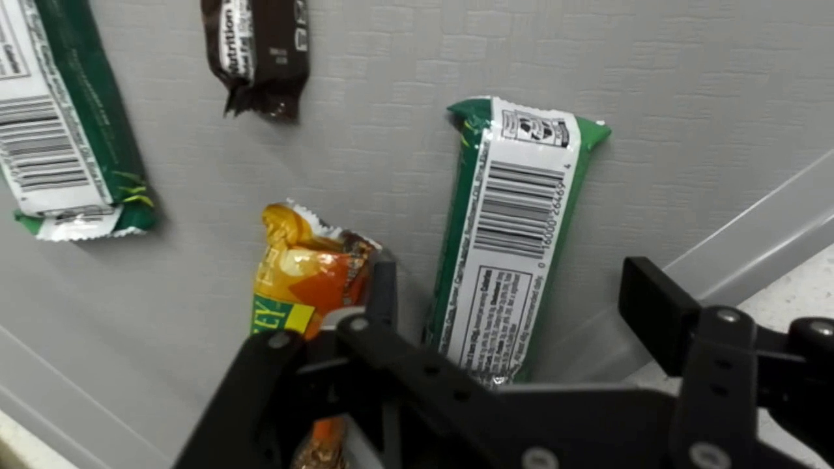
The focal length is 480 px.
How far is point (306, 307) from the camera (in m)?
0.174
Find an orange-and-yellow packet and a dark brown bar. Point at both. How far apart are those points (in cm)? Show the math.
Orange-and-yellow packet: at (307, 274), depth ≈ 17.1 cm
Dark brown bar: at (260, 52), depth ≈ 14.6 cm
Gap in the image plane ≈ 7.1 cm
Depth gap = 17.1 - 14.6 = 2.5 cm
Distance = sqrt(gap in the image plane^2 + depth gap^2) = sqrt(7.1^2 + 2.5^2) = 7.5 cm
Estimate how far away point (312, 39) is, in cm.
16.9
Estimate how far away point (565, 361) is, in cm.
19.9
